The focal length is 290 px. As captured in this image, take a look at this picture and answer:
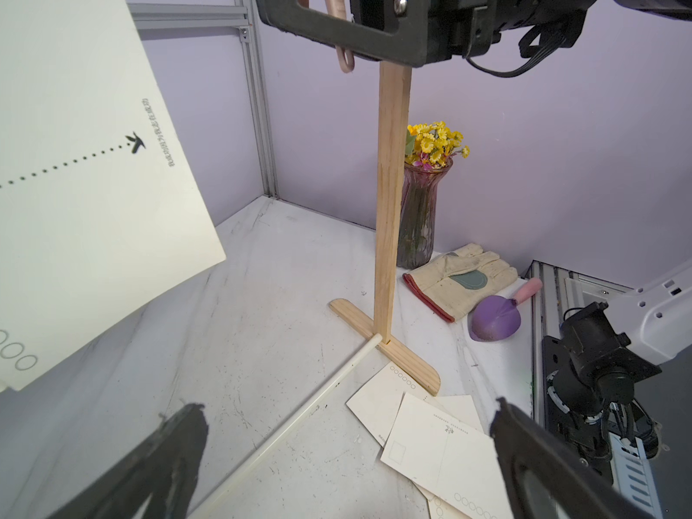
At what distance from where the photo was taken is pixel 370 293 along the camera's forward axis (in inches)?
22.45

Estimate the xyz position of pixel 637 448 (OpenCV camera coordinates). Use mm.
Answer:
(388, 235, 379)

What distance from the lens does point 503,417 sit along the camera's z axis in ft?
0.306

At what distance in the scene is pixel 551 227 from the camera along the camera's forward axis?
1.989 feet

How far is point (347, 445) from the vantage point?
0.375 m

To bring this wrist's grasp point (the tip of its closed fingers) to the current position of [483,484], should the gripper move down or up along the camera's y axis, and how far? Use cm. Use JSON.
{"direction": "down", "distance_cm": 20.1}

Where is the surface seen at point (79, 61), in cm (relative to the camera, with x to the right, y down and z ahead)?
(-12.4, -8.7, 13.8)

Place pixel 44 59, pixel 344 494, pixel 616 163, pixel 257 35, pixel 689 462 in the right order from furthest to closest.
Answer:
pixel 257 35 > pixel 616 163 > pixel 689 462 > pixel 344 494 > pixel 44 59

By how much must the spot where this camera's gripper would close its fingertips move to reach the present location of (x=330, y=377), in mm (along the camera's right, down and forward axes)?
(-26, 117, 347)

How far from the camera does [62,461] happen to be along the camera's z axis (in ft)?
1.176

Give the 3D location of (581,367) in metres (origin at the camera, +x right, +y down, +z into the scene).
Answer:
(0.286, 0.123, 0.346)

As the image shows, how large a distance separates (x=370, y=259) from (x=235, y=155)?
42.0cm

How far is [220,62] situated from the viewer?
0.624 m

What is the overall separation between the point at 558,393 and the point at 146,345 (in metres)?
0.624

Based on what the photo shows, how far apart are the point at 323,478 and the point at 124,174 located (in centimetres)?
35.5

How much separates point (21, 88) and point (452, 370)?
0.506 m

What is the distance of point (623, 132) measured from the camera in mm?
474

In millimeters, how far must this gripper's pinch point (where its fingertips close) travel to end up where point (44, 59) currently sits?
192

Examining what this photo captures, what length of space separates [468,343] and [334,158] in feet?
1.677

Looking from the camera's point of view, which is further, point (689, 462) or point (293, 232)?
point (293, 232)

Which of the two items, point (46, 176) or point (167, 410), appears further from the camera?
point (167, 410)

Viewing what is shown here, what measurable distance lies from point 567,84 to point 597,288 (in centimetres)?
38.8

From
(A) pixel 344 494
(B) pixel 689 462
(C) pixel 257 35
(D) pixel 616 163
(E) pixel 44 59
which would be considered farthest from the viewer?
(C) pixel 257 35

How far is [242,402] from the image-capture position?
413 mm

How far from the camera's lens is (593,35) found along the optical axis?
0.432m

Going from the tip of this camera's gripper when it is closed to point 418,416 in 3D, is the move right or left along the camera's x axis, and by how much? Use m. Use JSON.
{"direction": "right", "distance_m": 0.097}

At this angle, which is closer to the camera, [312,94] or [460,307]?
[460,307]
